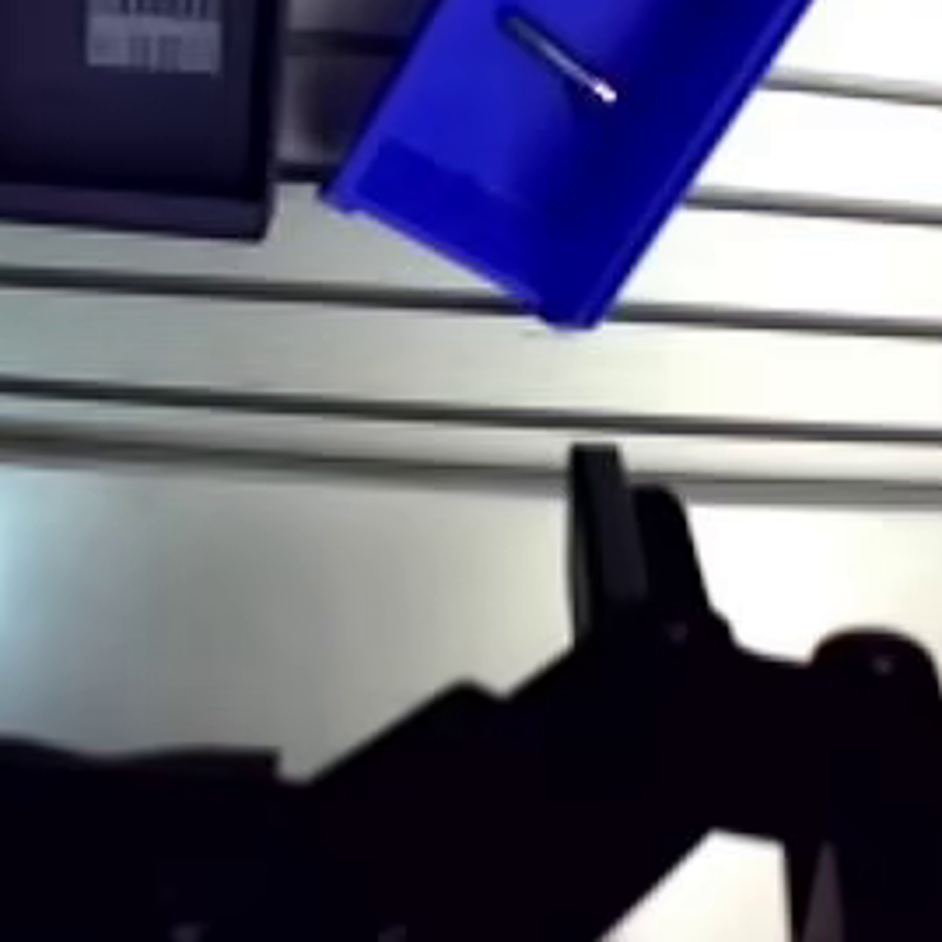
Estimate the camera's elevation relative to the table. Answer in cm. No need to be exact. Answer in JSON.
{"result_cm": 49}
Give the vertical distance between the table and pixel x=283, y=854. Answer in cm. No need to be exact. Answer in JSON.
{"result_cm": 43}
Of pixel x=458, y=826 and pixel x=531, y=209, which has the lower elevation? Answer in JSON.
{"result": "pixel x=531, y=209"}
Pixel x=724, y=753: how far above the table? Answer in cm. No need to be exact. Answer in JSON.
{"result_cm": 40}
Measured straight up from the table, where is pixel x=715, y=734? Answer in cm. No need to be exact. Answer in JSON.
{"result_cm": 40}
